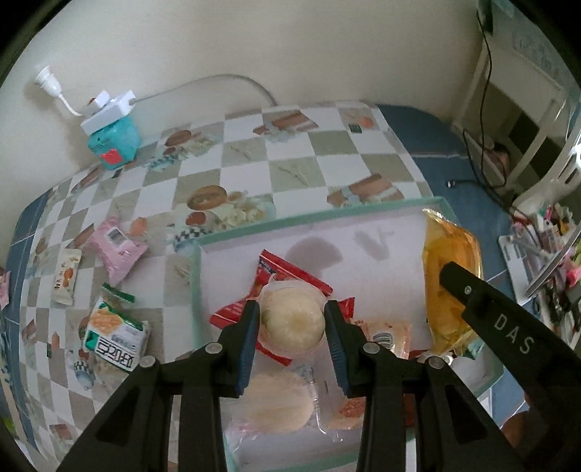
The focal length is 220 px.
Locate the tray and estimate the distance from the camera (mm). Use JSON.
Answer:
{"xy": [196, 275], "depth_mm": 194}

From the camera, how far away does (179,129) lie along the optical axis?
33.9cm

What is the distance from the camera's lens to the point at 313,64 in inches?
11.42

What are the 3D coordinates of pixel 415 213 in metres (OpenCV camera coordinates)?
(0.156, -0.044, 0.242)

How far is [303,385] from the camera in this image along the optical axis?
0.14m

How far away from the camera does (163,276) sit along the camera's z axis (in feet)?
0.71

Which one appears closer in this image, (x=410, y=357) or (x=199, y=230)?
(x=410, y=357)

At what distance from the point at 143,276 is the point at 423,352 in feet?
0.99

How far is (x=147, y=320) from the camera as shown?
0.644 ft

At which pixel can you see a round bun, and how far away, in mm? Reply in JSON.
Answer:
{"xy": [292, 320], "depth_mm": 109}

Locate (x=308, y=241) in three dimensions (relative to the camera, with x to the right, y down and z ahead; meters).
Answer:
(0.020, -0.008, 0.229)

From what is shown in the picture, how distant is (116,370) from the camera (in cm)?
16.6

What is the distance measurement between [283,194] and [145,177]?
0.23m

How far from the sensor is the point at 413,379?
0.204ft

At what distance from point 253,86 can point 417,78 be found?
34.0 cm

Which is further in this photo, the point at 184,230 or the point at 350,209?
the point at 184,230

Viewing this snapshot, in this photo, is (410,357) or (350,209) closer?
(410,357)

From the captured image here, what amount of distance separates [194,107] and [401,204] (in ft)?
1.24

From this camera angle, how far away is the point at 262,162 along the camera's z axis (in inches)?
11.26
